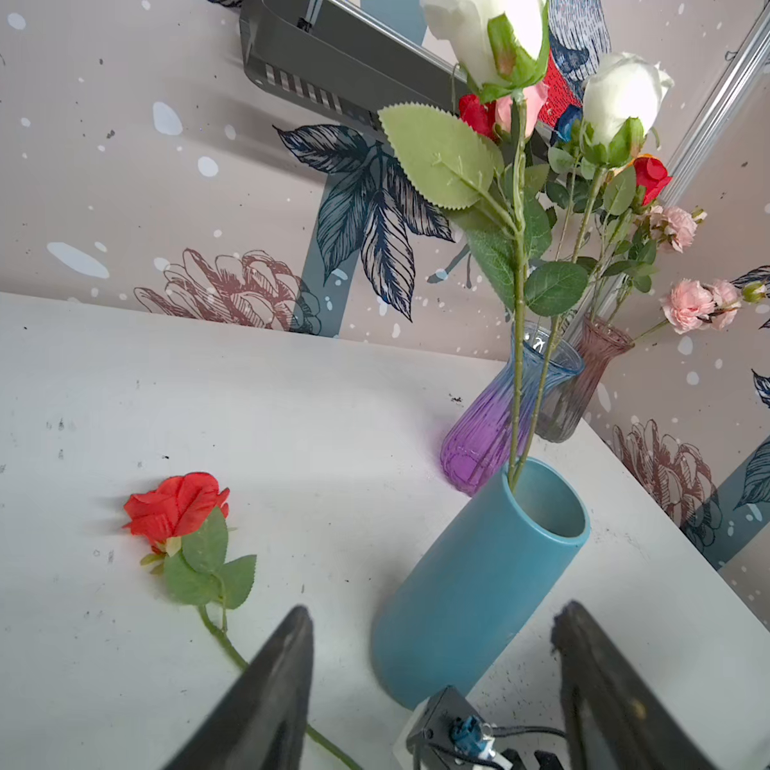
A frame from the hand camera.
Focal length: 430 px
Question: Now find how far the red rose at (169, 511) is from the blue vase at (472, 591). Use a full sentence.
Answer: The vector from the blue vase at (472, 591) to the red rose at (169, 511) has a length of 10.2 in.

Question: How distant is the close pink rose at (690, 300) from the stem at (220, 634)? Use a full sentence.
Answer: Taking depth into account, the stem at (220, 634) and the close pink rose at (690, 300) are 26.9 in apart.

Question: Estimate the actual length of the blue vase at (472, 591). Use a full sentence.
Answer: The overall length of the blue vase at (472, 591) works out to 8.8 in.

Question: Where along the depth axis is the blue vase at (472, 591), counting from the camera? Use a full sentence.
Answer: The image puts the blue vase at (472, 591) at a depth of 11.9 in.

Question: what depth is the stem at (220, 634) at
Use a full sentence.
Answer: Looking through the camera, the stem at (220, 634) is about 13.6 in away.

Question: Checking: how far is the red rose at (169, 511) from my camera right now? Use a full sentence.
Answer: The distance between the lens and the red rose at (169, 511) is 14.3 in.

